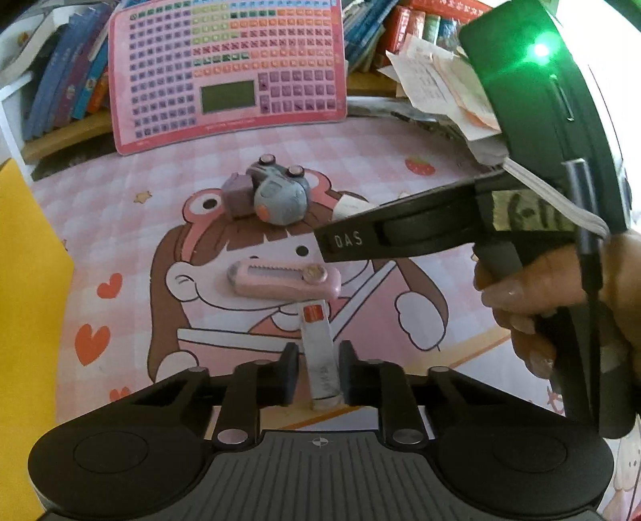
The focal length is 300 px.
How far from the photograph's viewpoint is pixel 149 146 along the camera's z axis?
0.309m

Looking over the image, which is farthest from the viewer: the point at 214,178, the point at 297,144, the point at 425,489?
the point at 297,144

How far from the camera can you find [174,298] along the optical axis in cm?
19.1

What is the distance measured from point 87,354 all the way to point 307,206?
0.657 ft

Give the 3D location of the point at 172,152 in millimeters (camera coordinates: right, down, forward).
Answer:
(-181, -150, 307)

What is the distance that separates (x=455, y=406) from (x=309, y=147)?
12.51 inches

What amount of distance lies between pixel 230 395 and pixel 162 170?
29.8 centimetres

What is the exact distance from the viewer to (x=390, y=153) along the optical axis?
33.0 cm

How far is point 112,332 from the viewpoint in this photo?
16.9 cm

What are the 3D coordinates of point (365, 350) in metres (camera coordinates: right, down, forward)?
(0.027, 0.046, 0.180)

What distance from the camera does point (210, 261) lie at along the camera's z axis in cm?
21.3

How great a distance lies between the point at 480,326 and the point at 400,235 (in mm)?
134

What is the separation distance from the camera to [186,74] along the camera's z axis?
281 mm

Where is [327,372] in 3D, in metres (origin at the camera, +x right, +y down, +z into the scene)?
(0.003, 0.043, 0.132)

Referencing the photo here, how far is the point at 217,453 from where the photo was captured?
0.176 feet

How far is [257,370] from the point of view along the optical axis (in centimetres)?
9.2

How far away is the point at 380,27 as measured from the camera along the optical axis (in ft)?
1.162

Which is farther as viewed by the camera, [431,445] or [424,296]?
[424,296]

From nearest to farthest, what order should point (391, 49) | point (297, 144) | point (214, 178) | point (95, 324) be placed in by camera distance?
point (95, 324) → point (214, 178) → point (297, 144) → point (391, 49)

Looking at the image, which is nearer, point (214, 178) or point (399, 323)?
point (399, 323)

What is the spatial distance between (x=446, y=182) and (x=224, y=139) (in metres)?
0.270

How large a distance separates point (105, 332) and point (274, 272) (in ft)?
0.429

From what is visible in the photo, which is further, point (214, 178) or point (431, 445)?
point (214, 178)
